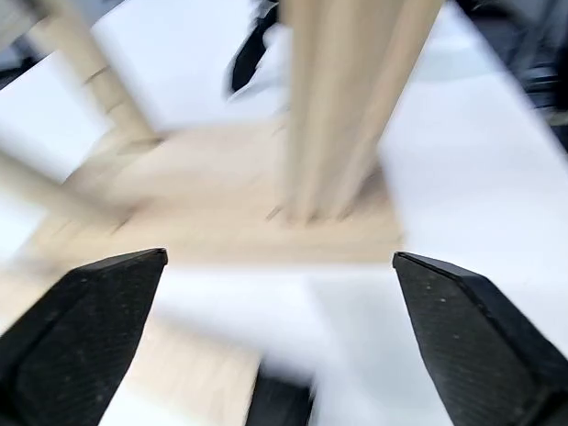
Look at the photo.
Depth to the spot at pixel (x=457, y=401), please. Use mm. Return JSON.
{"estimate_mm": 61}
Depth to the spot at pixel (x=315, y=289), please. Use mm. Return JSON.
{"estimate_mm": 157}
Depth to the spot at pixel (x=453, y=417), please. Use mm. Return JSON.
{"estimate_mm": 62}
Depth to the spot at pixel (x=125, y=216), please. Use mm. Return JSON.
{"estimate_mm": 202}
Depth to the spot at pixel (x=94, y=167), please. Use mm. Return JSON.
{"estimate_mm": 245}
